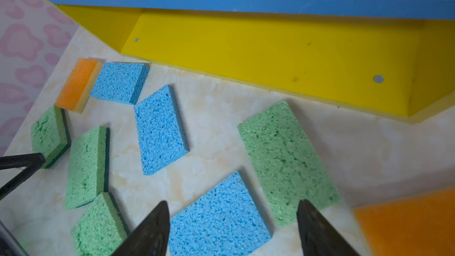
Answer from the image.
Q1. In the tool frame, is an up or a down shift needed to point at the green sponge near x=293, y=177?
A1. Down

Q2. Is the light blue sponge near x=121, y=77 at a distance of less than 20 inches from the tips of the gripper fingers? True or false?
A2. True

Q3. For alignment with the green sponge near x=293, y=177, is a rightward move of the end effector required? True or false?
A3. True

